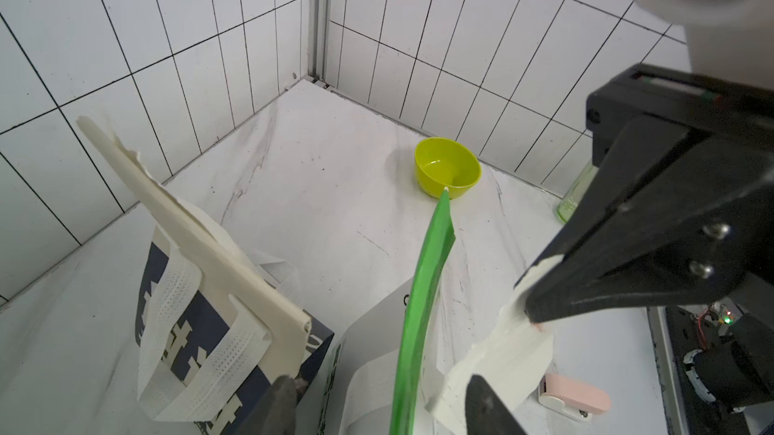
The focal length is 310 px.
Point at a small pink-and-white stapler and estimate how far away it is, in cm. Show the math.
Location: (577, 400)
Opposite edges: (566, 415), (581, 381)
Size in the image = √((581 − 566)² + (415 − 381)²) = 37 px
True size ≈ 4.3 cm
Depth = focal length × true size / size in the image = 310 × 4.3 / 37 = 36.0 cm
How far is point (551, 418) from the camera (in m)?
0.355
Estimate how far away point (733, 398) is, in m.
0.382
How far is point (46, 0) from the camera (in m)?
0.264
